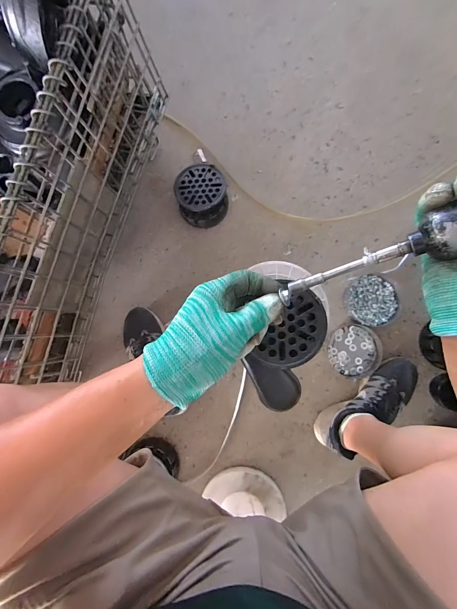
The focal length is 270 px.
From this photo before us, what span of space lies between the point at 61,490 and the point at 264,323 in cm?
21.4

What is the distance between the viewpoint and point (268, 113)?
2.453 ft

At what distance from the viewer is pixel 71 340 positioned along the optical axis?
22.26 inches

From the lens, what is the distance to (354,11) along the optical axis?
72.1 centimetres

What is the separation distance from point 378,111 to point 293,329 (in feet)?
2.360

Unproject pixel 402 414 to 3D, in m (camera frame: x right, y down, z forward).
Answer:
(0.397, 0.252, 0.625)

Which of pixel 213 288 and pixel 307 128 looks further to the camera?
pixel 307 128

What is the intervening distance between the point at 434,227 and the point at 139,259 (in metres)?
0.684

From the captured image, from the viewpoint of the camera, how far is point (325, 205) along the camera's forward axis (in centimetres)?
73.0

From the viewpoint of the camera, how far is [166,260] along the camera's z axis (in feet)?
2.476

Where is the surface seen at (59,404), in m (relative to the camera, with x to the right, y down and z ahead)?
(-0.131, 0.077, 0.211)

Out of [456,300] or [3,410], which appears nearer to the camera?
[456,300]

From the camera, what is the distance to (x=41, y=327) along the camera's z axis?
49.1 cm

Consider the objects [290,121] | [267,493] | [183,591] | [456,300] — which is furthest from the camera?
[290,121]

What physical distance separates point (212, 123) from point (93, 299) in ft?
1.919

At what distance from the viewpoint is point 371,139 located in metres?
0.732

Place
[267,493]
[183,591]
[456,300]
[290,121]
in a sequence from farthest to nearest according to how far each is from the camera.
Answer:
[290,121] → [267,493] → [183,591] → [456,300]

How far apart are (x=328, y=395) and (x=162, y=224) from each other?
634mm

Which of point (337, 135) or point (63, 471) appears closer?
point (63, 471)

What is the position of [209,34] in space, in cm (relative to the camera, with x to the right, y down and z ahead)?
(-5.3, -75.2, 76.2)

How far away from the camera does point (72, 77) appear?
1.313 ft

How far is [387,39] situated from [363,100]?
153mm

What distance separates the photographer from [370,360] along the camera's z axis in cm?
69.8
